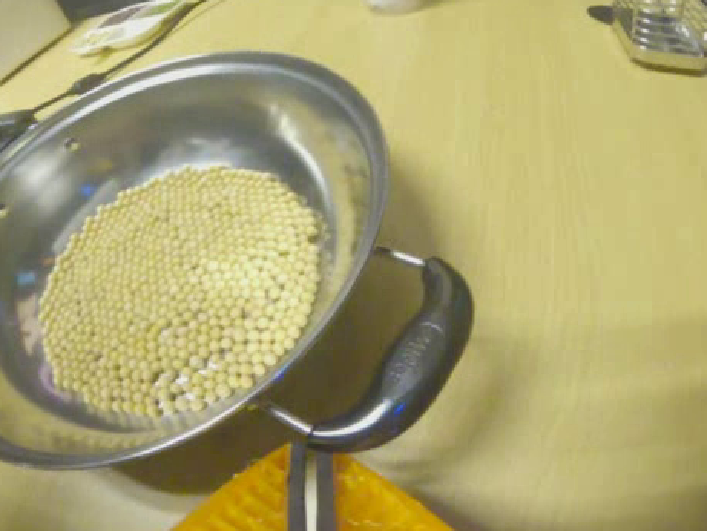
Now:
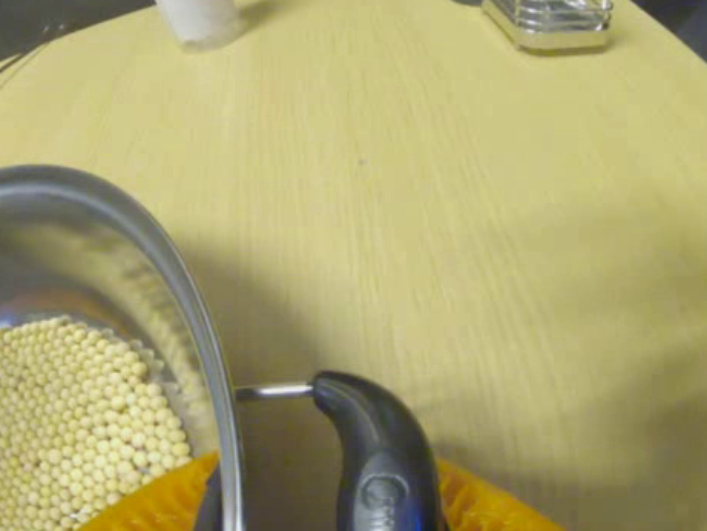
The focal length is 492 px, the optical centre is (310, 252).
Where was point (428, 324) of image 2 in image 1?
[506, 211]
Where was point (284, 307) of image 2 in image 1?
[411, 183]
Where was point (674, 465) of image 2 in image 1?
[659, 349]
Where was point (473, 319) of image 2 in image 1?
[537, 214]
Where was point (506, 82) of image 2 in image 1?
[611, 80]
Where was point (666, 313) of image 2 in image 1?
[679, 248]
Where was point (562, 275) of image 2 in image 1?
[608, 204]
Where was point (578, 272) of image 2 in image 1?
[621, 205]
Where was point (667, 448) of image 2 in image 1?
[657, 335]
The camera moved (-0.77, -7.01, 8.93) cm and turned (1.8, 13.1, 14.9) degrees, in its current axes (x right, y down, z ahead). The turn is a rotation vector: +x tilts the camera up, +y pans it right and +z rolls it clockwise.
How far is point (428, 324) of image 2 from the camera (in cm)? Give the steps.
Match in image 1: (506, 211)
Lens distortion: too large to triangulate
Depth ≈ 19.1 cm
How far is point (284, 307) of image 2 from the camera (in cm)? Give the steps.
Match in image 1: (411, 183)
Lens distortion: too large to triangulate
Depth ≈ 21.0 cm
